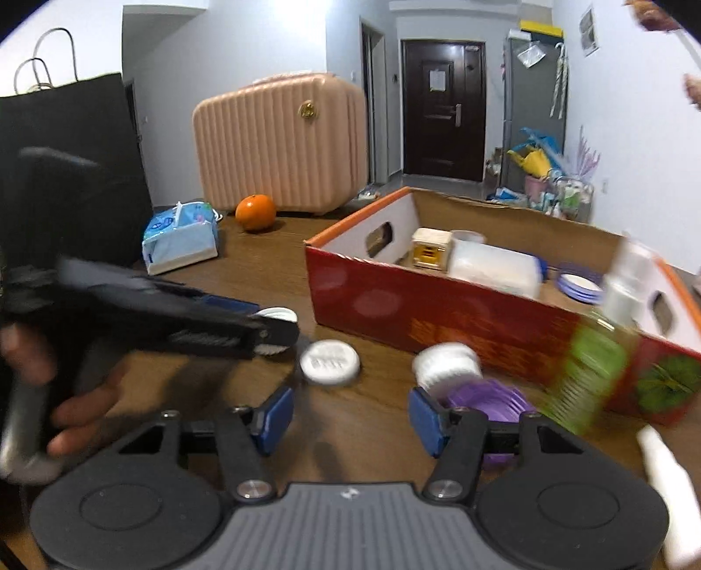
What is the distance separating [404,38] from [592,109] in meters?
3.345

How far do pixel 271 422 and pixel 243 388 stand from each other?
0.423ft

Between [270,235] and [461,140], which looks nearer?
[270,235]

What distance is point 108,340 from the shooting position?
11.6cm

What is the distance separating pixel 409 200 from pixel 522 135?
2.638 m

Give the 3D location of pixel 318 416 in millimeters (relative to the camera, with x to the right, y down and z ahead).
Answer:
(-21, 65, 199)

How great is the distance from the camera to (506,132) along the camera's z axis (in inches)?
90.98

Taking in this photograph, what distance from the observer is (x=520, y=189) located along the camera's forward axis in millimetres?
2509

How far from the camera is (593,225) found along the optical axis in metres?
1.429

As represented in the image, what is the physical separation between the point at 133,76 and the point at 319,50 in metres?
2.803

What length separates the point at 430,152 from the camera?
4.209 m

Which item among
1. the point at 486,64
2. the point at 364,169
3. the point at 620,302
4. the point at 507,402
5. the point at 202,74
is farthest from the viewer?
the point at 486,64

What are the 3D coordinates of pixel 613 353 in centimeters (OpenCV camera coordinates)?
(13.3, 2.0, 12.5)

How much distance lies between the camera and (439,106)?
3.770m

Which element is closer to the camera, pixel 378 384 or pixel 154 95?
pixel 378 384

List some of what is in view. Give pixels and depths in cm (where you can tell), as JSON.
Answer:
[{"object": "white bottle", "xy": [670, 482]}, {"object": "purple lid", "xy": [486, 399], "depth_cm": 17.8}, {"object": "flat white lid", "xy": [330, 362], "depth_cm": 22.7}, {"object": "black paper bag", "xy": [75, 167]}]

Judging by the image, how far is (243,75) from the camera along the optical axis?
7.717ft

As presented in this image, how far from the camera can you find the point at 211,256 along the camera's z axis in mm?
411
